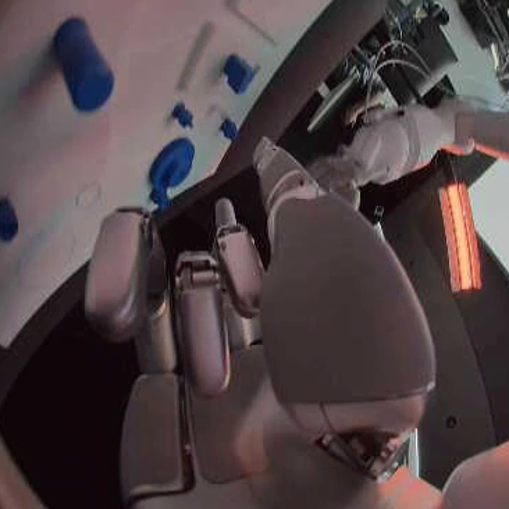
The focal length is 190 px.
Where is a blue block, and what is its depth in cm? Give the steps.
Location: (237, 73)
Edge pixels: (230, 86), (243, 60)
Size in pixels = sqrt((243 - 230)**2 + (86 - 60)**2) = 29 px
True size ~ 2.3 cm
Distance = focal length * true size / size in pixels = 190 * 2.3 / 29 = 15.1 cm
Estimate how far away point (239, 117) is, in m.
0.278
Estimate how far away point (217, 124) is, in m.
0.233
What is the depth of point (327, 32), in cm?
25.2
